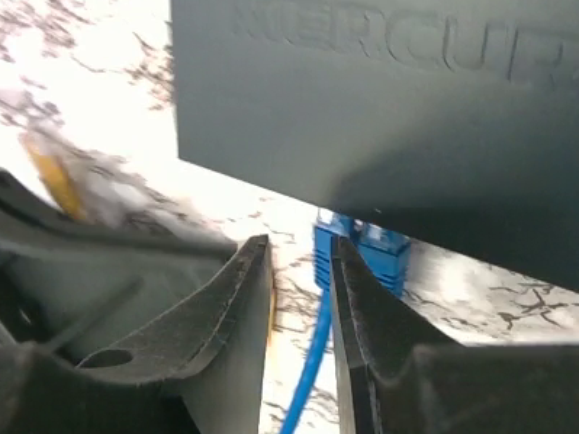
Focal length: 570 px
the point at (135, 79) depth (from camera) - 8.8 inches
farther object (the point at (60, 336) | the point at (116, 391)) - the point at (60, 336)
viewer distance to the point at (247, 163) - 6.7 inches
